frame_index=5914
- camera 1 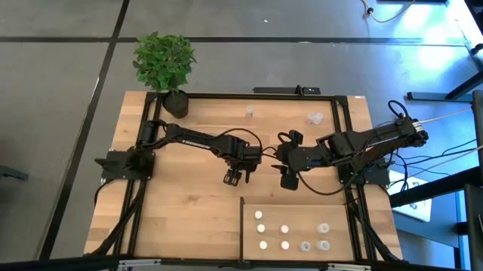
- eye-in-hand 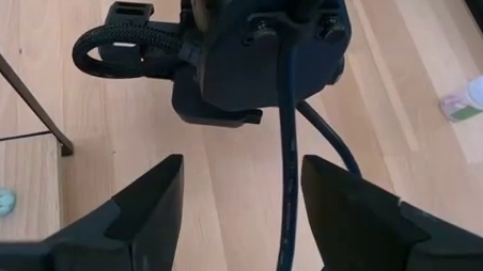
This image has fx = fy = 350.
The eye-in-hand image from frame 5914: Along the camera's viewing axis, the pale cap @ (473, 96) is 14.1 in out.
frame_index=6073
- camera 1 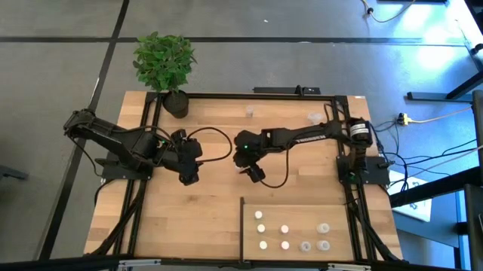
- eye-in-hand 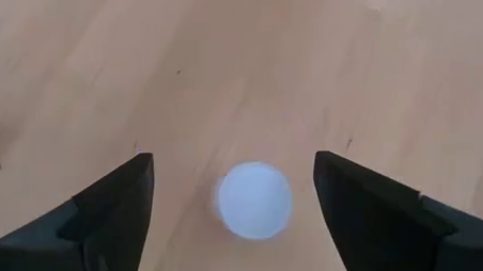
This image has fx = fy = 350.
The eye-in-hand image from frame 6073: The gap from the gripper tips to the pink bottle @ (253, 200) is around 0.7 in.
